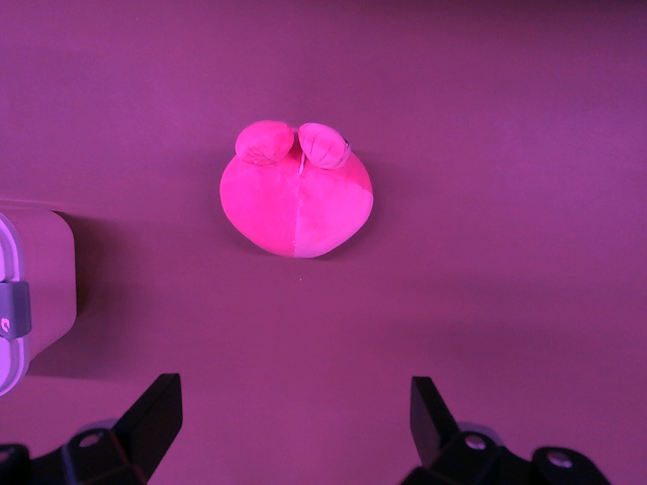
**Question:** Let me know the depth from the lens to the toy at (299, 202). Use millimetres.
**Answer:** 417 millimeters.

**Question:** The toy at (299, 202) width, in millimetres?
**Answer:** The toy at (299, 202): about 186 millimeters.

